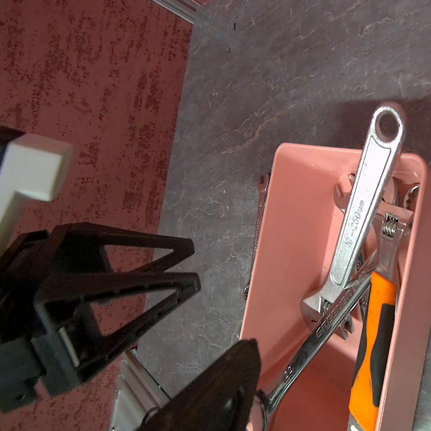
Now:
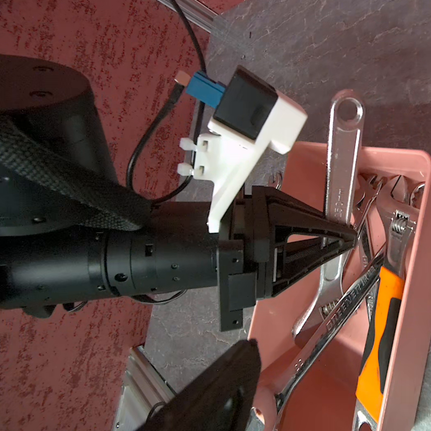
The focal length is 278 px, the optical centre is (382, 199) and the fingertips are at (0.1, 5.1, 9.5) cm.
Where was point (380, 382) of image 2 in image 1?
[373, 394]
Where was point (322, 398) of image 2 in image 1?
[313, 409]
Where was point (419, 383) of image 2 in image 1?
[416, 390]
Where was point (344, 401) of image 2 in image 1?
[337, 413]
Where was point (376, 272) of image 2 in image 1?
[367, 277]
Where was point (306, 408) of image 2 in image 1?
[297, 421]
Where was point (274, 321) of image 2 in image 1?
[266, 324]
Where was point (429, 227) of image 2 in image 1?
[424, 230]
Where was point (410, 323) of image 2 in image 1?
[406, 328]
